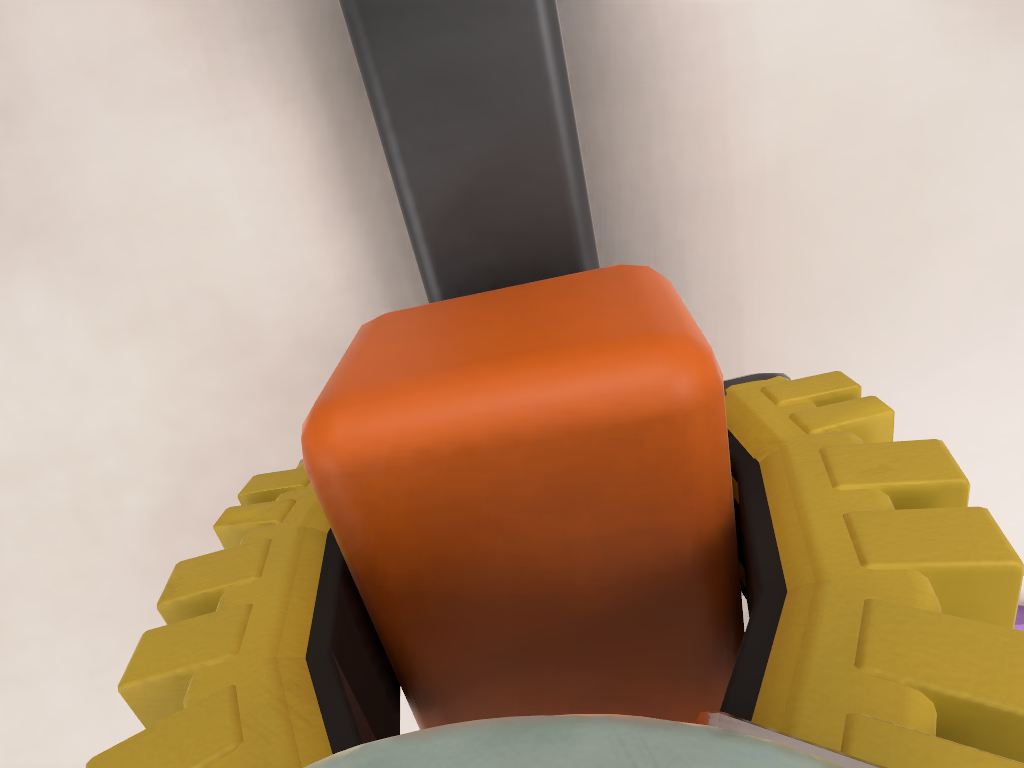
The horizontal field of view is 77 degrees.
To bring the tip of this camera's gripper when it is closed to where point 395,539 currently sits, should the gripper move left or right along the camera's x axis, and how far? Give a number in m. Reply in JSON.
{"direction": "left", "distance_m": 0.022}

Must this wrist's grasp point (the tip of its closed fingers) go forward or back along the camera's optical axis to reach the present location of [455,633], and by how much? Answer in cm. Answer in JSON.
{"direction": "back", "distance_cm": 2.6}

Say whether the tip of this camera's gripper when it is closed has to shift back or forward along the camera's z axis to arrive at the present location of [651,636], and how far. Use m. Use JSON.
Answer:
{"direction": "back", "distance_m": 0.026}

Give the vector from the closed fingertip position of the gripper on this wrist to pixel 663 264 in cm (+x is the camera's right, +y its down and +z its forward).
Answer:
(2.9, -5.1, 3.9)

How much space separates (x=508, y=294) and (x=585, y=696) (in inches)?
2.41

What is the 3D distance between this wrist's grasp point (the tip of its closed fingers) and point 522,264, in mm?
46

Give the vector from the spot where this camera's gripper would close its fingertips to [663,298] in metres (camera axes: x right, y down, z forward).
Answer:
(0.014, -0.034, -0.028)

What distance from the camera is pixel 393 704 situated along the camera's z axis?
0.327 feet

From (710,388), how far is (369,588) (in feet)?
0.171

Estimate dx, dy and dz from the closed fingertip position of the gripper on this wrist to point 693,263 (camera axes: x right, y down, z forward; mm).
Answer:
(37, -52, 38)

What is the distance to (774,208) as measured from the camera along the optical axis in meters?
0.148

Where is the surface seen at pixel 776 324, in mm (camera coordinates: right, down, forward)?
(66, -15, 161)

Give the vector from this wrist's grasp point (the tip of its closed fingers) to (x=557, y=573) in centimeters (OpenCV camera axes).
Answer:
(-0.1, 0.2, -3.1)

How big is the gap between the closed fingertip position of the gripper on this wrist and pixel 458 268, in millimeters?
48

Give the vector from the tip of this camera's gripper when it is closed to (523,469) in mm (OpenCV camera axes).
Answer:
(-5, -13, -38)

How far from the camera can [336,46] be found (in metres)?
0.135

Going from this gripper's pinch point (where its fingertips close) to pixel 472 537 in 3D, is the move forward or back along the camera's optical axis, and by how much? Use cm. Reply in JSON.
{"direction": "back", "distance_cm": 3.3}

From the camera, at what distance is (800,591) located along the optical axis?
0.070 metres

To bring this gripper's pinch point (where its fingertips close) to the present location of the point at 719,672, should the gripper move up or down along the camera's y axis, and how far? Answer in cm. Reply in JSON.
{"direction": "down", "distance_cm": 1.9}

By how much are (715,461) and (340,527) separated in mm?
48
